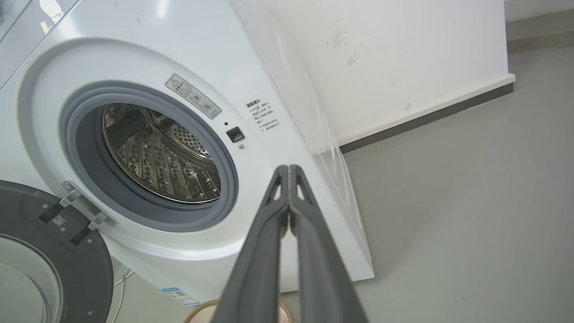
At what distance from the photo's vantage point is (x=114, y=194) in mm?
490

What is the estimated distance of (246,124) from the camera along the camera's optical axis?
32.8cm

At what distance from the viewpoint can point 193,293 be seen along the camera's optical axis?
25.75 inches

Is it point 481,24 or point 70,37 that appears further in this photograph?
point 481,24

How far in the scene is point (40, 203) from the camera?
0.417 metres

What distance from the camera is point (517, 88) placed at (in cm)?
81.8

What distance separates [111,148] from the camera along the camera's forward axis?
1.720 feet

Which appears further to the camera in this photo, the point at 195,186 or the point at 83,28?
the point at 195,186

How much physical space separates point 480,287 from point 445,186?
0.969ft

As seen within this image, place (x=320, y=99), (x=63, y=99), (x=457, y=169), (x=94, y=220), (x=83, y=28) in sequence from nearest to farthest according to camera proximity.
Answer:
(x=83, y=28)
(x=63, y=99)
(x=94, y=220)
(x=457, y=169)
(x=320, y=99)

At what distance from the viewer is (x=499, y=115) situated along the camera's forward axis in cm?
76.0

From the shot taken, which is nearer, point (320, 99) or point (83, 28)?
point (83, 28)

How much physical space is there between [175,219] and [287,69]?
42.1cm

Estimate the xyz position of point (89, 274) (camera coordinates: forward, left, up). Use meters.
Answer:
(0.461, 0.426, -0.254)

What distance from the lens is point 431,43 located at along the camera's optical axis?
762 mm

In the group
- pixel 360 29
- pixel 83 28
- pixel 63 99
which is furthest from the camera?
pixel 360 29

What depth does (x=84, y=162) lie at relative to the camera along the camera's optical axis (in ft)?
1.425

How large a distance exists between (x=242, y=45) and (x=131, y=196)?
0.468 m

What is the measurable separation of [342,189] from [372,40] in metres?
0.581

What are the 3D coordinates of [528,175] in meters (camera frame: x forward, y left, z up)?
(0.553, -0.637, -0.046)

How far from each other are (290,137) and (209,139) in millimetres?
137

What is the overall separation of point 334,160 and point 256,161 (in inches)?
10.87

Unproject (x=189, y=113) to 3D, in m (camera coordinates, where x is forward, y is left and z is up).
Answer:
(0.351, 0.153, 0.071)
